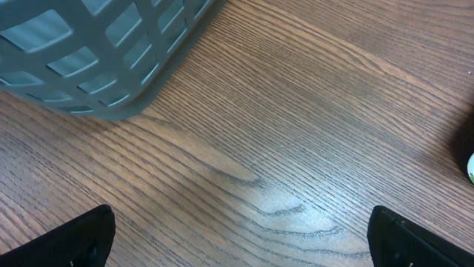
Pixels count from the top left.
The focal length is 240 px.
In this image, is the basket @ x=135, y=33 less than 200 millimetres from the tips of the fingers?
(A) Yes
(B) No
A

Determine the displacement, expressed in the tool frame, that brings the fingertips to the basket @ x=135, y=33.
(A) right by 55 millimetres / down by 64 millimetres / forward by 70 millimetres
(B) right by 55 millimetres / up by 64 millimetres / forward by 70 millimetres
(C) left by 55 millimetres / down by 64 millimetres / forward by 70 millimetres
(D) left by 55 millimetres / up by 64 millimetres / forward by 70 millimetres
D

